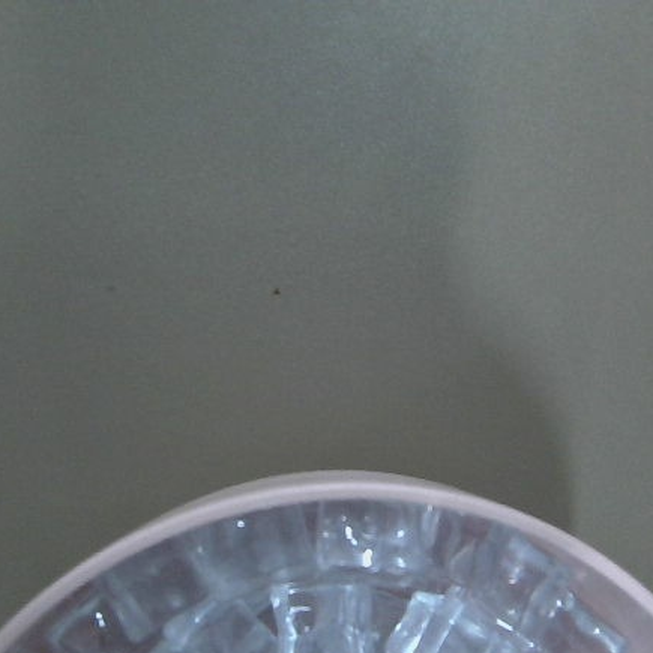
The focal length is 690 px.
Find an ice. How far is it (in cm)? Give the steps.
Location: (323, 619)
Edge pixels: (278, 636), (372, 628)
Size in pixels = √((372 − 278)² + (636 − 628)²) = 94 px
Actual size ≈ 2.4 cm
Depth = focal length × actual size ÷ size in pixels = 690 × 2.4 ÷ 94 = 17.6 cm
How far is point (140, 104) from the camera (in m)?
0.232
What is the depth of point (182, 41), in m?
0.231
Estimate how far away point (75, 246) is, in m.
0.236
